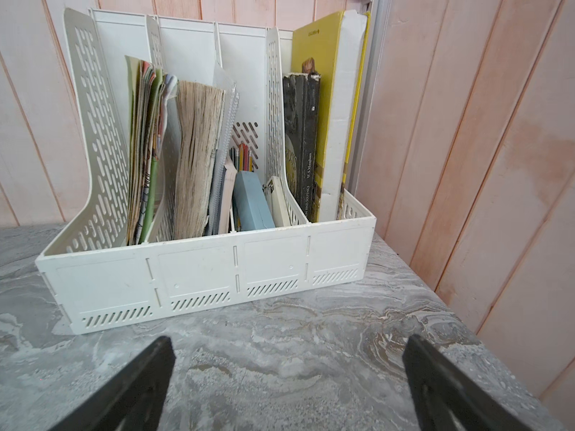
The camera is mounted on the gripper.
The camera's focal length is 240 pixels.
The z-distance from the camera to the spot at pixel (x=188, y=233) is 30.7 centimeters.
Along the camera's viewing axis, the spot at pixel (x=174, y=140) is 28.0 centimeters out.
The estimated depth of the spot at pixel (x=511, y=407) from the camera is 20.2 centimeters.
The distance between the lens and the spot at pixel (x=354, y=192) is 53.0 centimeters.
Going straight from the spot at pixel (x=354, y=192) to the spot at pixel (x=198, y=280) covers 38.3 centimeters.
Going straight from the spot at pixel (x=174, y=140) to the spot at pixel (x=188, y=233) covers 10.6 centimeters.
